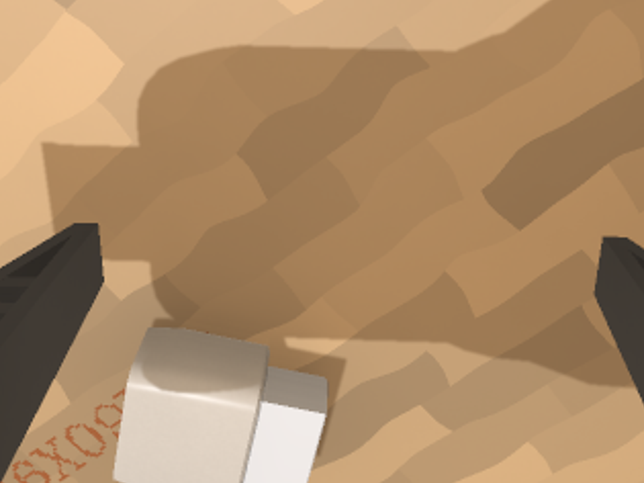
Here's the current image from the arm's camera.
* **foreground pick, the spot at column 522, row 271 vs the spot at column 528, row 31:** spot at column 528, row 31
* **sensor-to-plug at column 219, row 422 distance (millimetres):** 143
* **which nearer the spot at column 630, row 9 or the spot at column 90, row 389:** spot at column 630, row 9
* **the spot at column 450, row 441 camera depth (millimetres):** 164
